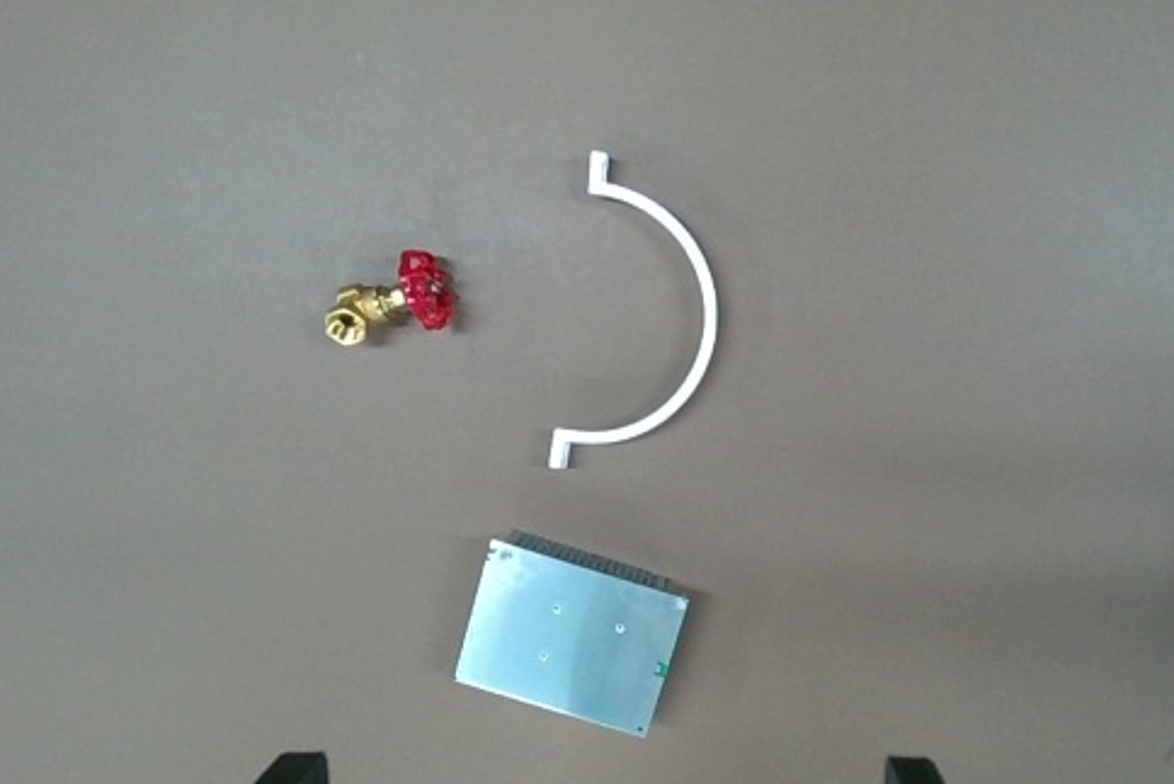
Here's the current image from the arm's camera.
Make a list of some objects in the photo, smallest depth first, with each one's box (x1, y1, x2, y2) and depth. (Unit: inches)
white curved bracket: [548, 150, 718, 468]; 22.5 in
brass valve: [325, 284, 408, 347]; 22.9 in
silver metal box: [456, 532, 689, 738]; 23.5 in

